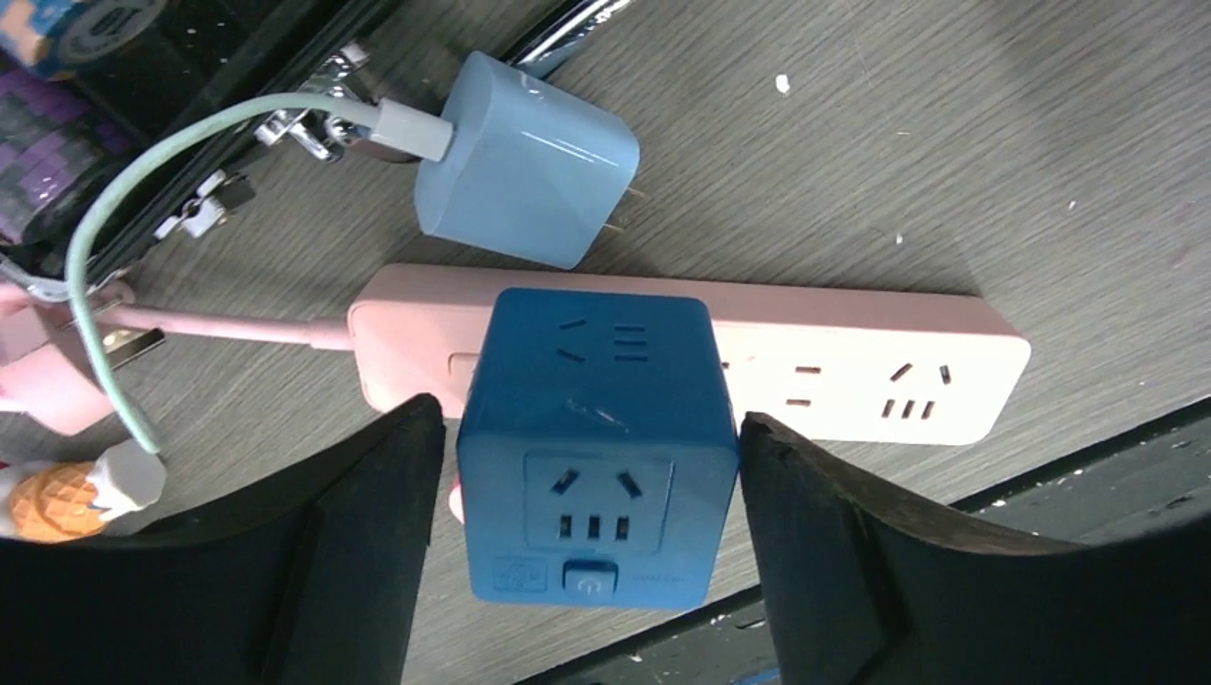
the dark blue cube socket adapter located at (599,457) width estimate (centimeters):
6
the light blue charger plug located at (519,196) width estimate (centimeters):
4
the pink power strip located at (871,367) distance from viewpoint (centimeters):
18
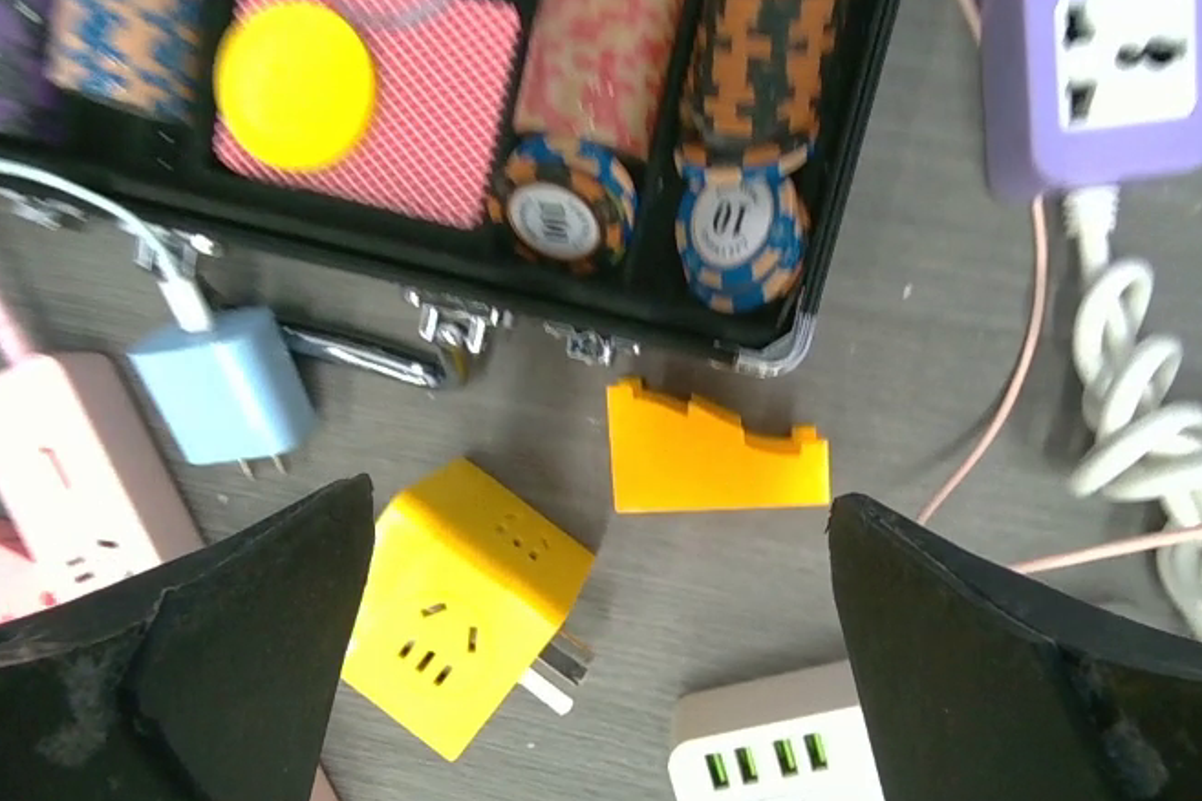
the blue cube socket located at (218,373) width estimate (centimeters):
4
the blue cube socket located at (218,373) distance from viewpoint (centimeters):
24
